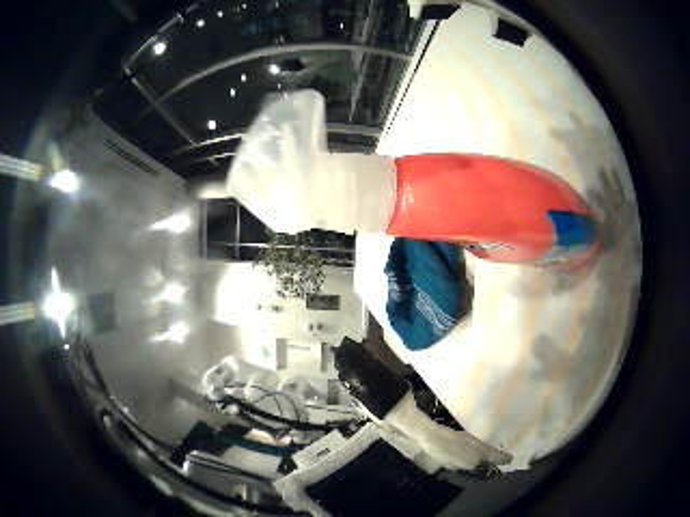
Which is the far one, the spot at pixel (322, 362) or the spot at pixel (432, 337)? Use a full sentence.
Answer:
Given the spot at pixel (322, 362) and the spot at pixel (432, 337), the farther one from the lens is the spot at pixel (322, 362).
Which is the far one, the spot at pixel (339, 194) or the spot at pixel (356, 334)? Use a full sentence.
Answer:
Given the spot at pixel (339, 194) and the spot at pixel (356, 334), the farther one from the lens is the spot at pixel (356, 334).
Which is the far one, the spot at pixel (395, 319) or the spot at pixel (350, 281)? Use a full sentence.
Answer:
Given the spot at pixel (395, 319) and the spot at pixel (350, 281), the farther one from the lens is the spot at pixel (350, 281).
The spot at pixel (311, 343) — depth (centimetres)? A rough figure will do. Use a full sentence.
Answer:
The depth of the spot at pixel (311, 343) is 394 cm.
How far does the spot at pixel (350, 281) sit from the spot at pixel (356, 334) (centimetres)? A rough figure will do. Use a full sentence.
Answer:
The distance from the spot at pixel (356, 334) to the spot at pixel (350, 281) is 137 cm.
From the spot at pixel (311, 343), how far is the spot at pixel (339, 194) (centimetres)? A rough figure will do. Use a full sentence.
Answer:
The distance from the spot at pixel (311, 343) to the spot at pixel (339, 194) is 461 cm.
